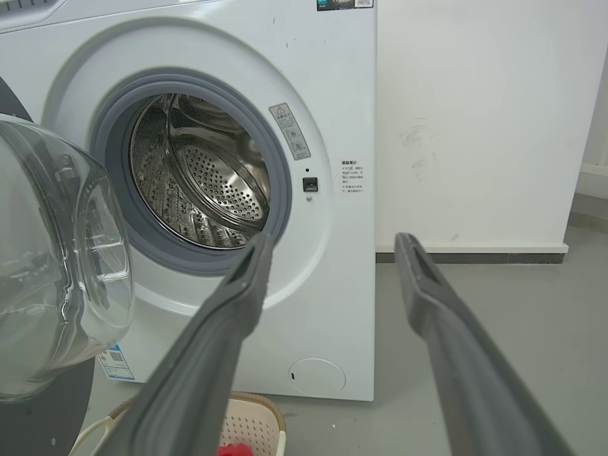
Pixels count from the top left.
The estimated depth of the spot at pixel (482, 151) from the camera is 94 centimeters.
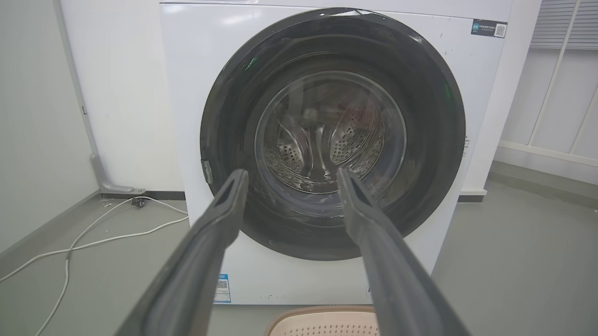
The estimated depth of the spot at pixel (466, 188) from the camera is 119 centimeters.
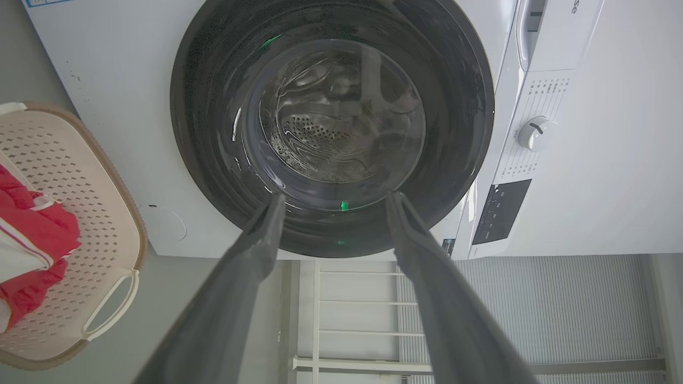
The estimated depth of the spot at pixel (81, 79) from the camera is 41 centimeters.
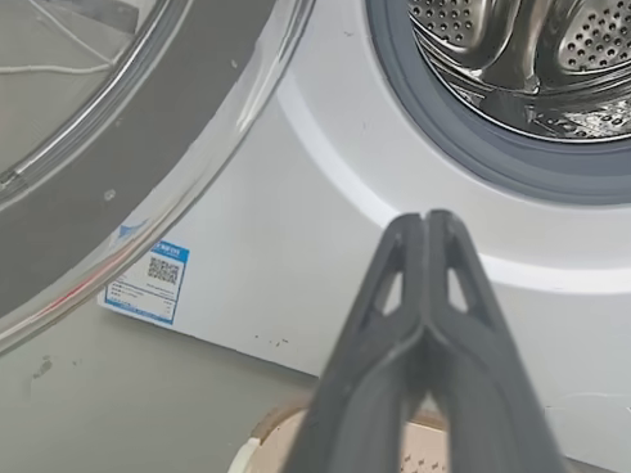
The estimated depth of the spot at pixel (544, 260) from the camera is 52 centimeters.
